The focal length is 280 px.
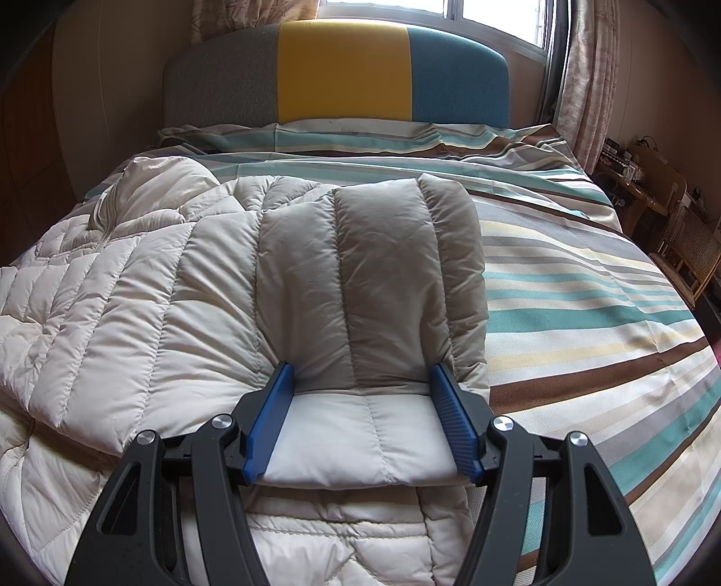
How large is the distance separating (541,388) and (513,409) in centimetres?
2.4

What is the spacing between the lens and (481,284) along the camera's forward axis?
0.122 metres

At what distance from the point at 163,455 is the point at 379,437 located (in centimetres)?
7.2

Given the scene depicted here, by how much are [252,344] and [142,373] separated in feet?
0.176

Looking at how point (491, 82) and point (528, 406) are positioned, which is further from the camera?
point (491, 82)

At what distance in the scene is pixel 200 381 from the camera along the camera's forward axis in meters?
0.093

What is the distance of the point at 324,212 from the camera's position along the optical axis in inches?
5.24

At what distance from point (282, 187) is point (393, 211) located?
119 millimetres

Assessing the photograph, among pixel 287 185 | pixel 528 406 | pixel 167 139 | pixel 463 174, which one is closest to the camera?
pixel 528 406

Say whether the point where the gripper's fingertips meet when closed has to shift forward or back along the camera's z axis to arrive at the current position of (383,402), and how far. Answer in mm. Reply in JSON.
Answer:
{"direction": "back", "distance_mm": 22}

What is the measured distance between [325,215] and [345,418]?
3.69 inches

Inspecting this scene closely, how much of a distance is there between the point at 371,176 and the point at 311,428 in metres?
0.376

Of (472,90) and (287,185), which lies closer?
(287,185)

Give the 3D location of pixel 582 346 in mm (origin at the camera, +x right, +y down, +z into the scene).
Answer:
(147, 30, 140)

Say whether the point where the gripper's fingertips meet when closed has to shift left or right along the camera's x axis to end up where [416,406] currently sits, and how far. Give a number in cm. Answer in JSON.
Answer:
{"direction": "right", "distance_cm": 2.1}

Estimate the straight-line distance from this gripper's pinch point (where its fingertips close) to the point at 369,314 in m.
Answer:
0.033

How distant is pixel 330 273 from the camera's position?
121 mm

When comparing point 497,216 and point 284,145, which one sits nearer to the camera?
point 497,216

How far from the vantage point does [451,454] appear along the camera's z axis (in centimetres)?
8.1

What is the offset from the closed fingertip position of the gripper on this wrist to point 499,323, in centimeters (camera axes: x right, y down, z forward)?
(8.2, -2.3, 2.2)

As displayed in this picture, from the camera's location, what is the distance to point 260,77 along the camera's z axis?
1.772 ft

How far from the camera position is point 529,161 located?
1.874 feet

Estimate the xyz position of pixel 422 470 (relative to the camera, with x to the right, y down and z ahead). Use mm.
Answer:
(20, 56, 77)

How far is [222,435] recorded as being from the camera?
6.6 cm

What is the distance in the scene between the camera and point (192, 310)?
11.2 centimetres

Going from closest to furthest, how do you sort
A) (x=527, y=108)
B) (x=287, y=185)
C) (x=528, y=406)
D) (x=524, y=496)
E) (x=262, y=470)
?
1. (x=524, y=496)
2. (x=262, y=470)
3. (x=528, y=406)
4. (x=287, y=185)
5. (x=527, y=108)

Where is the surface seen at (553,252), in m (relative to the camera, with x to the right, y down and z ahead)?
(0.166, -0.042, 0.196)
